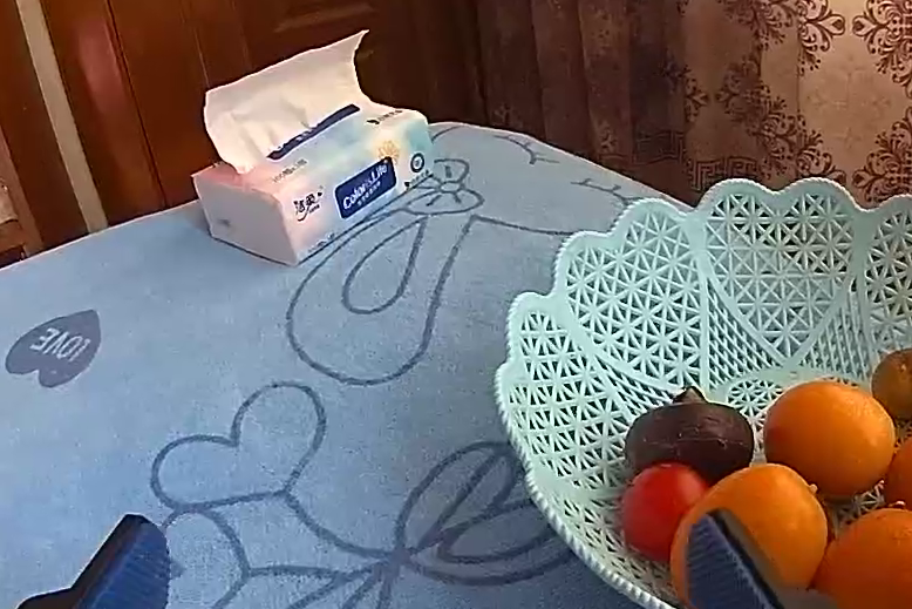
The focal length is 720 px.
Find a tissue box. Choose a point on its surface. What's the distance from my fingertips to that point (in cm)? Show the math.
Where the fingertips would meet: at (425, 508), depth ≈ 13.1 cm
Tissue box: at (315, 187), depth ≈ 39.8 cm
Ahead = object depth − fingertip depth = 39.8 − 13.1 = 26.7 cm
Right of the fingertips ≈ -6.2 cm
Down from the fingertips ≈ -11.0 cm
Distance = √(ahead² + right² + down²) = √(26.7² + (-6.2)² + (-11.0)²) = 29.5 cm
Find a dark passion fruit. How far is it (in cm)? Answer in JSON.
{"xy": [691, 432], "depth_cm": 19.9}
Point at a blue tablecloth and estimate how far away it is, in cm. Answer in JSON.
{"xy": [224, 438], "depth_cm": 28.3}
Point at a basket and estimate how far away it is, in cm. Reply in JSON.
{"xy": [785, 276], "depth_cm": 27.5}
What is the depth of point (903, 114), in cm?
58.9
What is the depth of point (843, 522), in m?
0.199
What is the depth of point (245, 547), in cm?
23.4
